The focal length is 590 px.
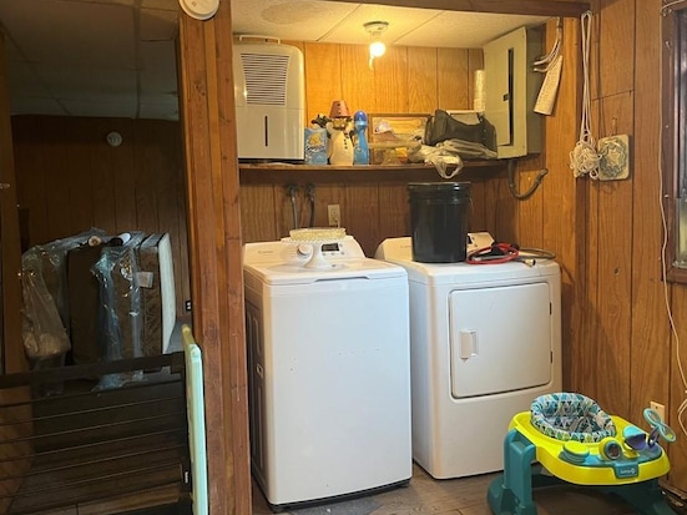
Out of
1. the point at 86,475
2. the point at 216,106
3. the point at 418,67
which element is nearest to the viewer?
the point at 216,106

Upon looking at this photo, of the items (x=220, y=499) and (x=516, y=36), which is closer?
(x=220, y=499)

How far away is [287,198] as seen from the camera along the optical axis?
299cm

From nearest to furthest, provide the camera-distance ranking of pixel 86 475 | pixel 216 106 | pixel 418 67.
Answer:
pixel 216 106, pixel 86 475, pixel 418 67

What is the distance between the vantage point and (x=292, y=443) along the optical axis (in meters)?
2.31

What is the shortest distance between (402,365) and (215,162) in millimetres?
1107

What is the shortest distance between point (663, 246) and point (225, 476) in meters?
1.88

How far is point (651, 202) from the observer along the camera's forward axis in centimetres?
231

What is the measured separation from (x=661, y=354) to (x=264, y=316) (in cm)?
155

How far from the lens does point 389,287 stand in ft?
7.88

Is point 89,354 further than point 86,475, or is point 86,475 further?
point 89,354

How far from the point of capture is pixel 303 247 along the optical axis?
2.62m

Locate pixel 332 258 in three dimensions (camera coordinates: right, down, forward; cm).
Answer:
(-5, 1, 271)

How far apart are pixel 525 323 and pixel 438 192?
27.1 inches

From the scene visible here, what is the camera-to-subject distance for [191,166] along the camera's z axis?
210 cm

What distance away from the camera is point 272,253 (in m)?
2.81

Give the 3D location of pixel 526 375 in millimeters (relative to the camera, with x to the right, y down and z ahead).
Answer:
(809, 523, 2627)

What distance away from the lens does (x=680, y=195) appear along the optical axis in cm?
220

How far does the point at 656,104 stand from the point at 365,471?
183cm

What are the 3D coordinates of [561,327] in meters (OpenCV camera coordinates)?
(1.02, 0.33, 2.77)

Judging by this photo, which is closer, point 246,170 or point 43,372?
point 43,372

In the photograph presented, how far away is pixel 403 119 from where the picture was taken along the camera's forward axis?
3.17 meters

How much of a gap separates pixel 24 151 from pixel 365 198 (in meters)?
4.00
